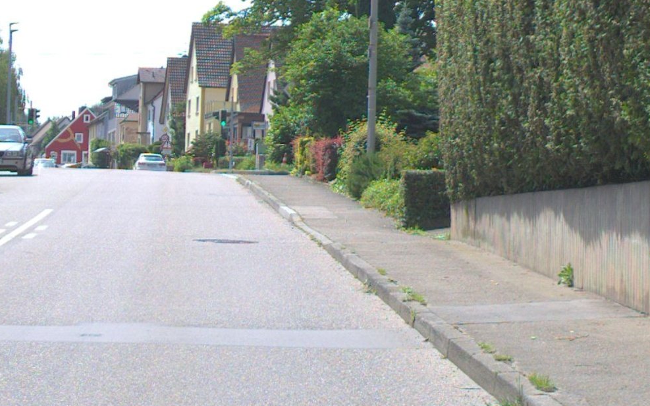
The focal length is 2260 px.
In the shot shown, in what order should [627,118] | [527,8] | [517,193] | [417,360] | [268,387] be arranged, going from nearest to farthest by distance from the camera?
[268,387] < [417,360] < [627,118] < [527,8] < [517,193]

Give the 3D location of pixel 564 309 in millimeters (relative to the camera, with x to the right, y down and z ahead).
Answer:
(1734, 768, 16451)

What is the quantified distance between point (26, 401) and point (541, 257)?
9.78 metres

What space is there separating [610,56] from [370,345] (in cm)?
267

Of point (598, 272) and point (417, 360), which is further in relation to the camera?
point (598, 272)

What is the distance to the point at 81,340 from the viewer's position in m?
15.2

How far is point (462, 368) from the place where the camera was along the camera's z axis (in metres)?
14.0

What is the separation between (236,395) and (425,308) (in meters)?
5.02

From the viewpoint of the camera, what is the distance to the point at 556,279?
19.3 metres

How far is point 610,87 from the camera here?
53.5 ft

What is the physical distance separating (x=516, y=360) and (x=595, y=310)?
3262 mm

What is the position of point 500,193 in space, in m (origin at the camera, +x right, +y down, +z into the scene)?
(1.89, -0.10, 24.41)

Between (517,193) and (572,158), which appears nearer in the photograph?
(572,158)

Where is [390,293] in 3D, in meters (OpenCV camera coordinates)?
(0.56, 0.77, 19.41)

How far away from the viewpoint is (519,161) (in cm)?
2210

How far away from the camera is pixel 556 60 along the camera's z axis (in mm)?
18560

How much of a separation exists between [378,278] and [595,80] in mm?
5037

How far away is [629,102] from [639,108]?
0.43m

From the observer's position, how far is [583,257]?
18901mm

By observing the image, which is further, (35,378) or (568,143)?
(568,143)

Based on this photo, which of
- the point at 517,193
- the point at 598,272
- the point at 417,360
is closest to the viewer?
the point at 417,360

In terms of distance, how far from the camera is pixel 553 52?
60.8ft

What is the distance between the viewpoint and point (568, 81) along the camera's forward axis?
1797cm
